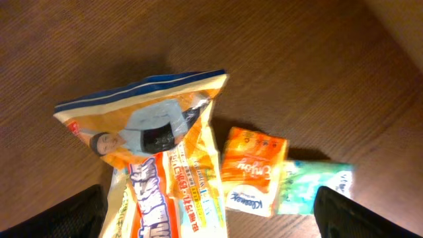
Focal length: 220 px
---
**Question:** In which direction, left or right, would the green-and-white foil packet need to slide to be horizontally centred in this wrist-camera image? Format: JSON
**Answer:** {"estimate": "left"}

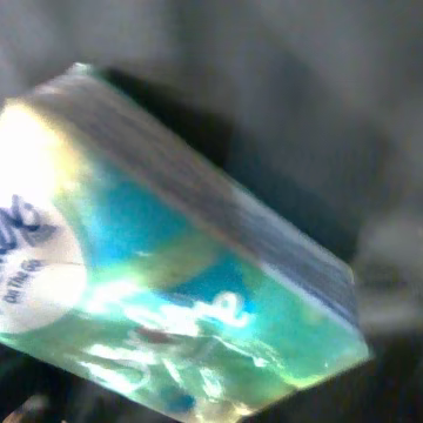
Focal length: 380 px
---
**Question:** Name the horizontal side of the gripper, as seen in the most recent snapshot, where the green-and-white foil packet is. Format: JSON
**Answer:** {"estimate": "left"}

